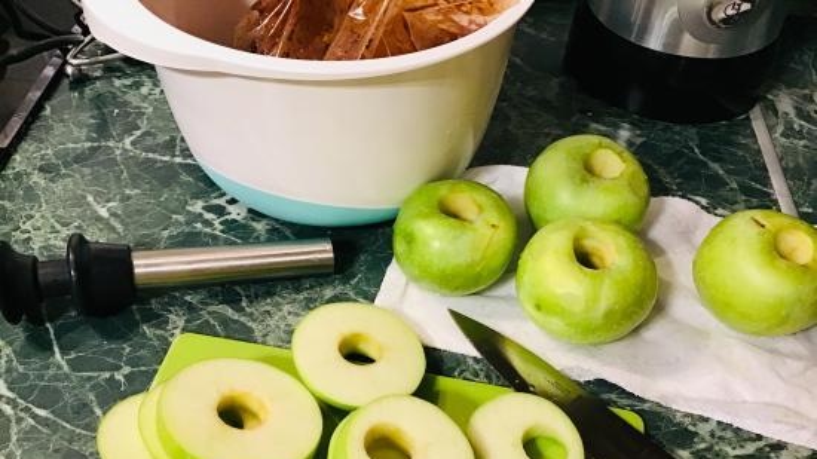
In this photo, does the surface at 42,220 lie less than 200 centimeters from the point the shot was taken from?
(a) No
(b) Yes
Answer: b
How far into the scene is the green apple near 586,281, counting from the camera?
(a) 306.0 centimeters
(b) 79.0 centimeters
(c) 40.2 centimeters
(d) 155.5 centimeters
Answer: b
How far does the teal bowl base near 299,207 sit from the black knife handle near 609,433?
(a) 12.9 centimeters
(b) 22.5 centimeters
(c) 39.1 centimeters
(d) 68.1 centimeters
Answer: b
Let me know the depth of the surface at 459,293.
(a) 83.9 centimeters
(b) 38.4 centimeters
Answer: a
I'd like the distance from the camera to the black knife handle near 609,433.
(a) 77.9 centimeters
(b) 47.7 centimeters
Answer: a
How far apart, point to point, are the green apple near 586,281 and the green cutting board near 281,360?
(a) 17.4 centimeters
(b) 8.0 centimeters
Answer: a
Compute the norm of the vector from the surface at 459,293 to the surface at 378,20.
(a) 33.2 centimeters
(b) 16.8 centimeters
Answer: b
